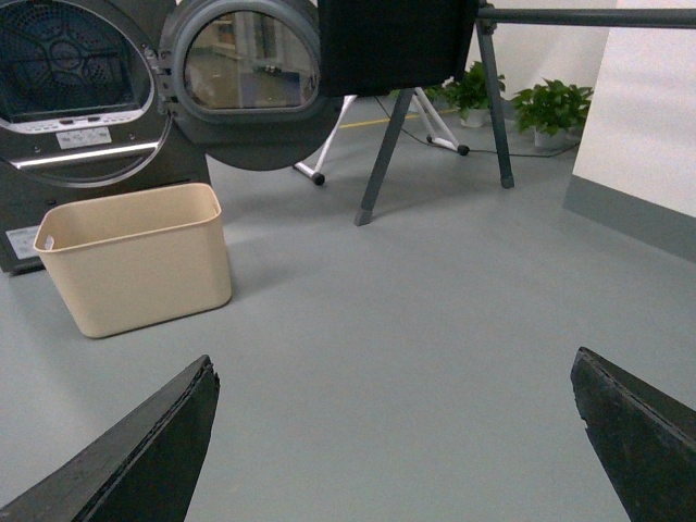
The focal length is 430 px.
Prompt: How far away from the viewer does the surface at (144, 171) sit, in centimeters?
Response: Approx. 115.6 centimeters.

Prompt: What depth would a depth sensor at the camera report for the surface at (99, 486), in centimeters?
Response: Approx. 6.3 centimeters.

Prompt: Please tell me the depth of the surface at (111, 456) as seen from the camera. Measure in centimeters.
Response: Approx. 6.8 centimeters.

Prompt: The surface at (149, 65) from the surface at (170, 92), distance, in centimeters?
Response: Approx. 7.3 centimeters.

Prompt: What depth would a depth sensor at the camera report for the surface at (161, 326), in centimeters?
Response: Approx. 98.3 centimeters.

